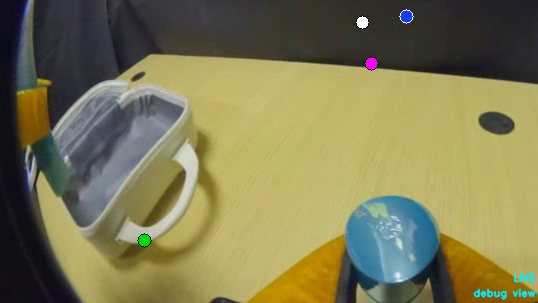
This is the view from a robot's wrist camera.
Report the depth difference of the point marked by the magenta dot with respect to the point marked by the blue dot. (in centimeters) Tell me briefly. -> Approximately 10.7cm.
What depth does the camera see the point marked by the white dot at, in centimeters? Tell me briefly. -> The depth is 56.3cm.
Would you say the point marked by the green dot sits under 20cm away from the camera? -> no
